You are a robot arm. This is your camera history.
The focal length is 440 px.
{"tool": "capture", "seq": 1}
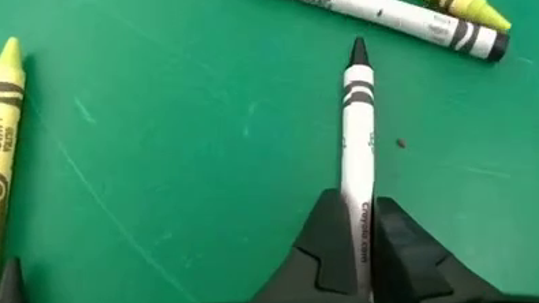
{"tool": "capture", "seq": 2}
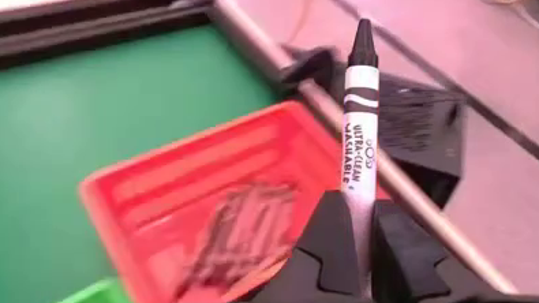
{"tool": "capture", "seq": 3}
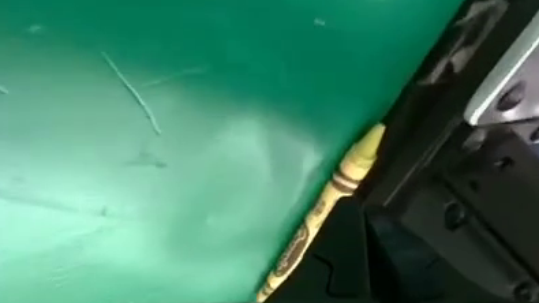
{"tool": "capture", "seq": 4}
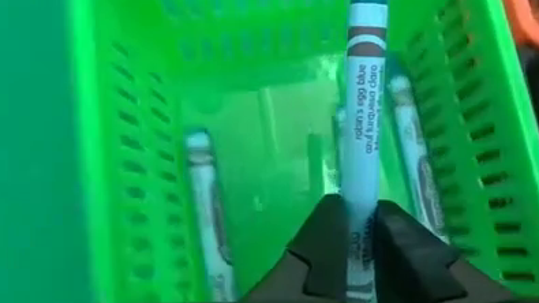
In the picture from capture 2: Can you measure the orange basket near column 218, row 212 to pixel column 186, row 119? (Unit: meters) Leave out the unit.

0.109

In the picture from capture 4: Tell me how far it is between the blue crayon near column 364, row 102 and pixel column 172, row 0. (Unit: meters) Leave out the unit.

0.087

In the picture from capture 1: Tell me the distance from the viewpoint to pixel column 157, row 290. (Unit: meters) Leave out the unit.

0.103

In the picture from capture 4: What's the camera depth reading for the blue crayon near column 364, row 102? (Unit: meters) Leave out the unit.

0.096

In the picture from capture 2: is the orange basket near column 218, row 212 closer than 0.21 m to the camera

no

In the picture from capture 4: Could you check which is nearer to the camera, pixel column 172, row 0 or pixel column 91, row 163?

pixel column 91, row 163

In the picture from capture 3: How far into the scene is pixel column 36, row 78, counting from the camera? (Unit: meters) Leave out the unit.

0.077

